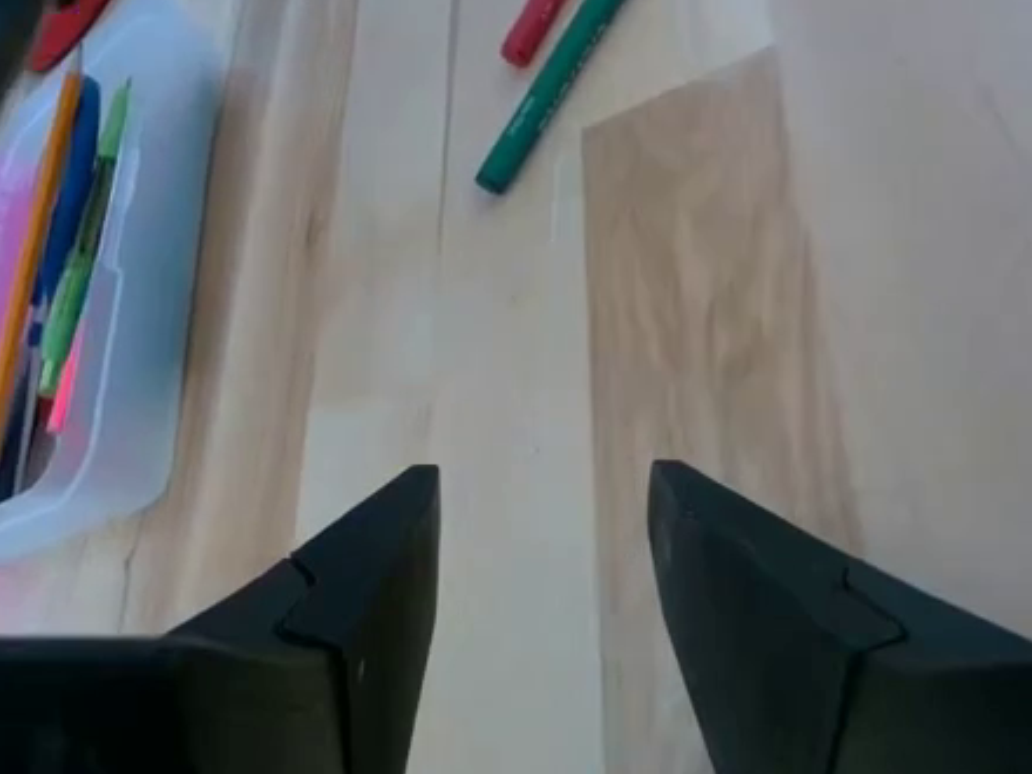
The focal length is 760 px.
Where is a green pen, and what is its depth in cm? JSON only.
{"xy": [55, 362], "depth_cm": 28.5}
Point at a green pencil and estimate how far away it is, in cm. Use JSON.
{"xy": [601, 5], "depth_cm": 18.9}
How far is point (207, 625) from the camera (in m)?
0.06
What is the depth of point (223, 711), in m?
0.04
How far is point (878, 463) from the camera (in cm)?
12.1
